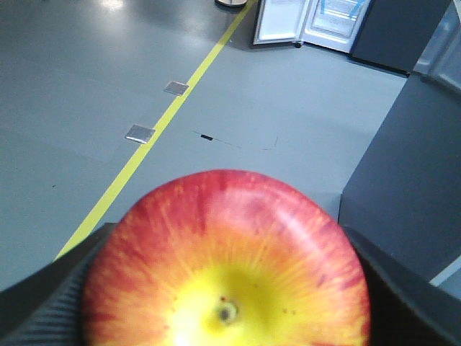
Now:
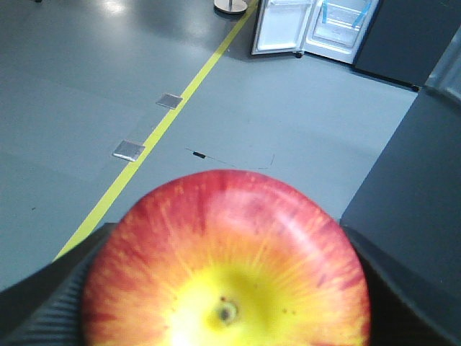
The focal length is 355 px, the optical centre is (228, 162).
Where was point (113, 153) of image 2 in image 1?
[125, 136]
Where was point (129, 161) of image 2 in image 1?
[141, 143]
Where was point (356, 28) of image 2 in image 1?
[353, 18]
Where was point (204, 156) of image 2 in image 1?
[211, 139]
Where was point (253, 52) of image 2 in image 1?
[254, 43]
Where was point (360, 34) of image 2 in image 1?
[357, 24]
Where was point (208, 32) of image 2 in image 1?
[210, 24]
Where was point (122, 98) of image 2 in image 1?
[131, 86]
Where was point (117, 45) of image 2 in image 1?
[123, 36]
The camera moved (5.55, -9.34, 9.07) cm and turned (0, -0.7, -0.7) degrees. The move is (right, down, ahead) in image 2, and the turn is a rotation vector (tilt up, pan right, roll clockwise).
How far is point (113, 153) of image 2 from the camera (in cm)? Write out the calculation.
In image 1: (125, 136)
Lens distortion: small
Corrected for the turn = (125, 136) rotated by (0, 0.7, 0.7) degrees = (130, 135)
Parallax in y = 135 - 153 = -18 px
Pixels from centre = 135 - 162 = -27 px
Depth = (focal length · move down - pixels from centre · move ahead) / parallax = (355 · (-9.34) - (-27) · 9.07) / (-18) = (-3315.7 - (-244.89)) / (-18) = -3070.81 / (-18) = 170.6 cm
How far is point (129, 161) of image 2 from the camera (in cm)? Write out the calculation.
In image 1: (141, 143)
Lens distortion: small
Corrected for the turn = (141, 143) rotated by (0, 0.7, 0.7) degrees = (146, 142)
Parallax in y = 142 - 161 = -19 px
Pixels from centre = 142 - 162 = -20 px
Depth = (focal length · move down - pixels from centre · move ahead) / parallax = (355 · (-9.34) - (-20) · 9.07) / (-19) = (-3315.7 - (-181.4)) / (-19) = -3134.3 / (-19) = 165.0 cm
